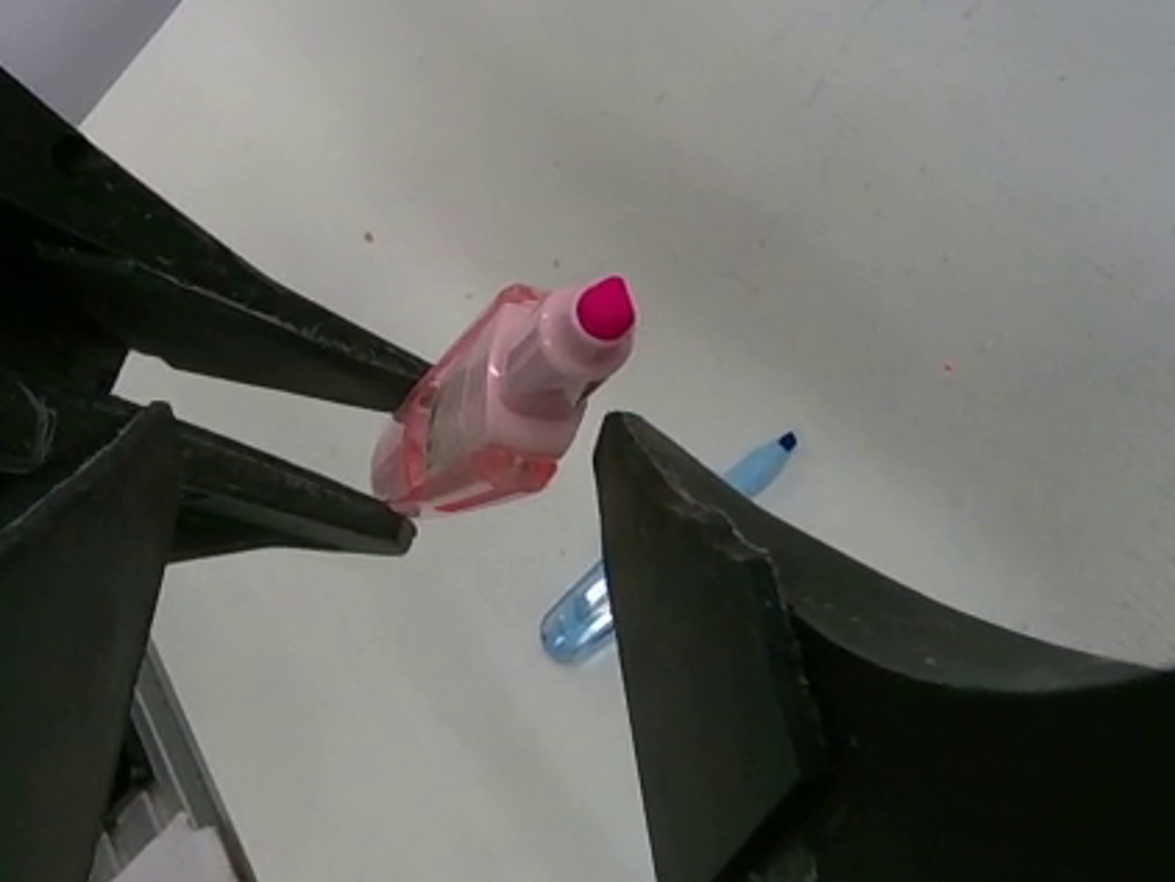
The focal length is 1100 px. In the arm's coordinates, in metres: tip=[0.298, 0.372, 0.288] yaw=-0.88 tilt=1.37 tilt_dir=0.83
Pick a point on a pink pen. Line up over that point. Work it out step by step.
Pink pen: at (483, 427)
Where the gripper would land: (857, 663)
Offset right in the image ≈ 0.020 m, ignoring height (the point only appears left of the landing spot because of the viewpoint)
Offset up in the image ≈ -0.005 m, ignoring height (the point only appears above the landing spot because of the viewpoint)
Image right, in the arm's axes = (cos(yaw), sin(yaw)) = (cos(-0.88), sin(-0.88)) = (0.637, -0.771)
Image up, in the arm's axes = (-sin(yaw), cos(yaw)) = (0.771, 0.637)
Move = offset right × image right + offset up × image up = 0.020 × (0.637, -0.771) + (-0.005) × (0.771, 0.637) = (0.009, -0.019) m
Goal = tip + move = (0.298, 0.372) + (0.009, -0.019) = (0.307, 0.353) m
Length of the move = √(0.009² + (-0.019)²) = 0.021 m
Lined up before the move (within 0.02 m)? 0.021 ≥ 0.02, so no
